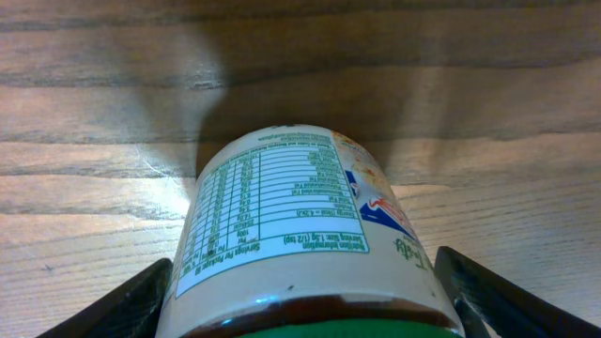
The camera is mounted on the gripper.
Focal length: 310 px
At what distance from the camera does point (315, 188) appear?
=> About 6.9 centimeters.
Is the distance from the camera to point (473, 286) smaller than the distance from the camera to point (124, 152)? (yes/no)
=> Yes.
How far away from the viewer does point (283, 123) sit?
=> About 9.5 centimeters.
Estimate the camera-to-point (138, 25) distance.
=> About 7.5 centimeters.
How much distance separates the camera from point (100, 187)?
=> About 10.3 centimeters.
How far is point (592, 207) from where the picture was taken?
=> About 13.6 centimeters.
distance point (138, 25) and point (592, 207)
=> About 19.1 centimeters.
